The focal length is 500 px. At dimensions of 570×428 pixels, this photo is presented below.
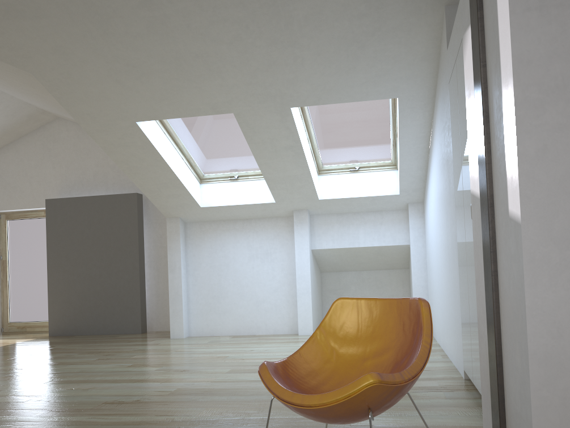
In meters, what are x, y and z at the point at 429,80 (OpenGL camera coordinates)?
(1.32, 1.21, -4.65)

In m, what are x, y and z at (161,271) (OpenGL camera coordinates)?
(-2.02, -0.95, -8.37)

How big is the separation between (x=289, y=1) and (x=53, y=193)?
21.2 feet

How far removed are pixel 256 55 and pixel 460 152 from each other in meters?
2.05

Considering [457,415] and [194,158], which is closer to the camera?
[457,415]

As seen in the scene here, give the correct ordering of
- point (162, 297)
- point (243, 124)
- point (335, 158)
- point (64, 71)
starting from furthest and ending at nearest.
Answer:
1. point (162, 297)
2. point (335, 158)
3. point (243, 124)
4. point (64, 71)

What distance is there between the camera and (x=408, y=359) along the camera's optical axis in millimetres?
2071

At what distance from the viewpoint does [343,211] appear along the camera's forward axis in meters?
6.94

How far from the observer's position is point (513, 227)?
1363 mm

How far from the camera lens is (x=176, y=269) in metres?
7.24

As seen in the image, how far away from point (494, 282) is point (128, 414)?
2.54m

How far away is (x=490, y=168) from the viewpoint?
5.35 ft

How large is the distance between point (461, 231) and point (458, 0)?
179cm

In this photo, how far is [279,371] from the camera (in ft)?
7.04

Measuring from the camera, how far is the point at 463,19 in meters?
2.11

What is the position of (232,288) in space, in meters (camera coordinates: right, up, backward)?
(-0.75, -1.06, -7.21)

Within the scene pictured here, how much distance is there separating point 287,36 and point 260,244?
137 inches

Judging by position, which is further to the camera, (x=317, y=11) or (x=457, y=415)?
(x=317, y=11)

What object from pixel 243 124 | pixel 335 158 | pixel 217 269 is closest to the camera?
pixel 243 124

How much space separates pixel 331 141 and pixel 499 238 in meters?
4.74

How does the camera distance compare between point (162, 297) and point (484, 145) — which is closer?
point (484, 145)

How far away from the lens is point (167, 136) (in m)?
6.13

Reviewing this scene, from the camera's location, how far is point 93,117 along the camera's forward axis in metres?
5.39
